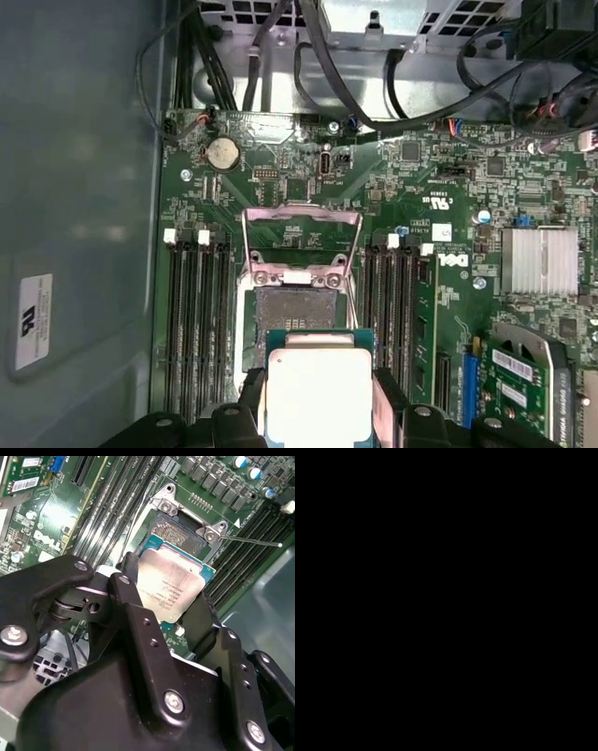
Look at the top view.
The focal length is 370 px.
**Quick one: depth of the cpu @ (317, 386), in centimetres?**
15.0

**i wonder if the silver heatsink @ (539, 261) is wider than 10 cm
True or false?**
false

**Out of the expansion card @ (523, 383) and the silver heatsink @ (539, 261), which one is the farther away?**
silver heatsink

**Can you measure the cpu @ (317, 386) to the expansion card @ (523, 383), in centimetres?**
11.4

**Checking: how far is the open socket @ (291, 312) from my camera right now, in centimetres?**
23.7

